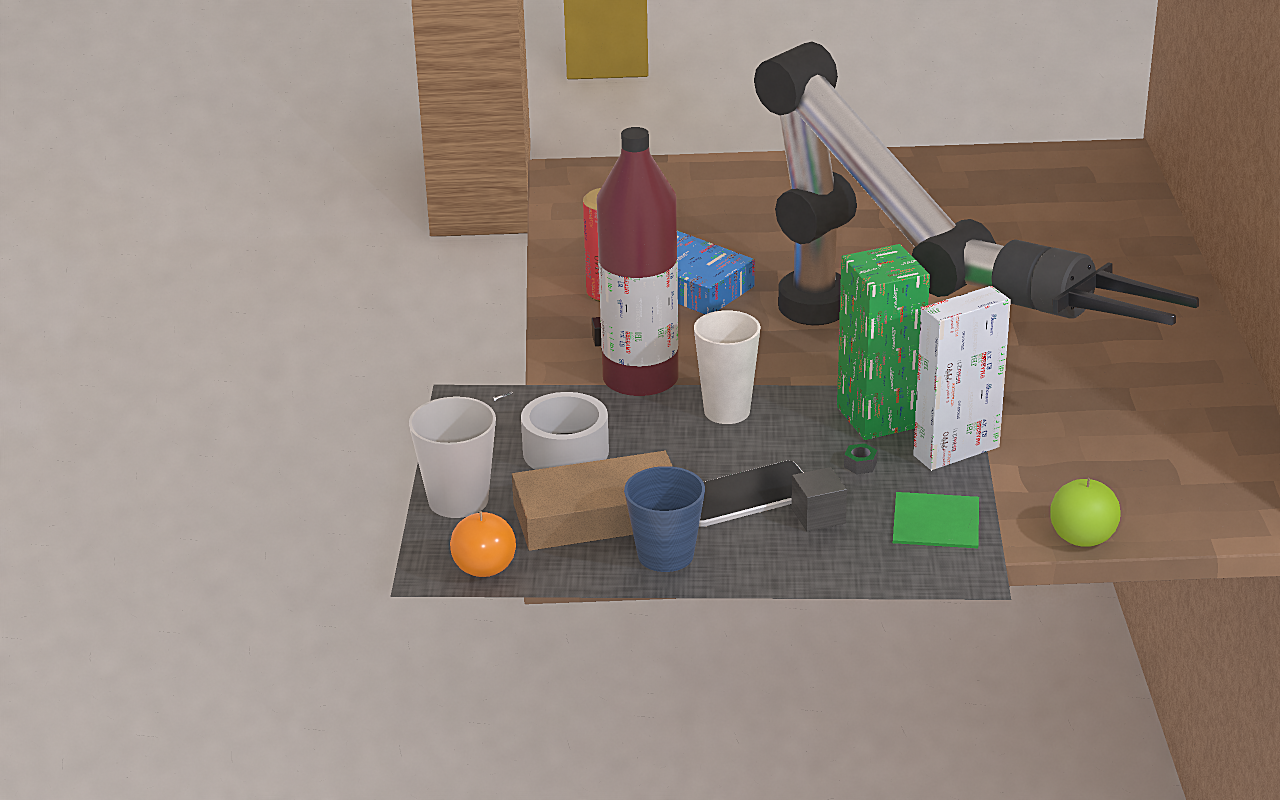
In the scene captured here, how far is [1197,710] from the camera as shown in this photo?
3.020 metres

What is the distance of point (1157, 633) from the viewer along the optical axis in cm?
322.4

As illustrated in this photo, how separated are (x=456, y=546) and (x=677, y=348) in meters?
0.441

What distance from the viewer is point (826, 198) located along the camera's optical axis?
8.922ft

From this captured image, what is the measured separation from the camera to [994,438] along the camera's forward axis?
100.55 inches

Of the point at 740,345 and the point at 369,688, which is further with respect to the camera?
the point at 369,688

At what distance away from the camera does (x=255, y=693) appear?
331.9 centimetres

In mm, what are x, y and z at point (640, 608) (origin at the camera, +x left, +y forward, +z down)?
(-1, 3466, 309)

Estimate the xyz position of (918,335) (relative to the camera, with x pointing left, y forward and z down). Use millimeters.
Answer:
(-302, 2533, -70)

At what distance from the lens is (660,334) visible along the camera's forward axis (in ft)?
8.634

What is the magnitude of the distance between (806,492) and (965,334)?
0.238 meters

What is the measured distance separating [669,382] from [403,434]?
50.09 inches

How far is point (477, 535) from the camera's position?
235.1 cm

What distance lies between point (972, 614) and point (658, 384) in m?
0.963

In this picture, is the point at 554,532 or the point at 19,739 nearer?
the point at 554,532

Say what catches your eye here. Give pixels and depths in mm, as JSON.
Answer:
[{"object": "nut", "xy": [860, 458], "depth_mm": 2522}, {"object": "box", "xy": [578, 500], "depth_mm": 2426}]

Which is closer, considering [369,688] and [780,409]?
[780,409]

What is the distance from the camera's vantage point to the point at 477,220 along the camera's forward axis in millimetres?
4424
